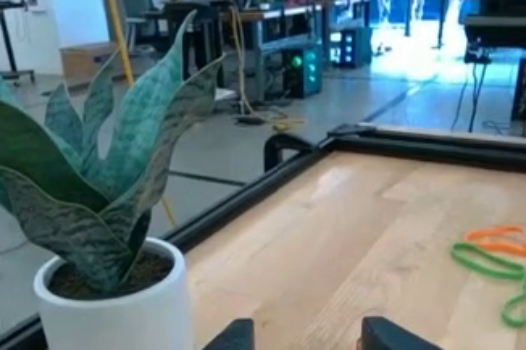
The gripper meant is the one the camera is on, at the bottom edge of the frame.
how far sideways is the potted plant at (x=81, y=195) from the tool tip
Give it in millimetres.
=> 105mm to the left
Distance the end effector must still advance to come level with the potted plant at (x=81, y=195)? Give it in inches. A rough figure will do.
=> roughly 7in
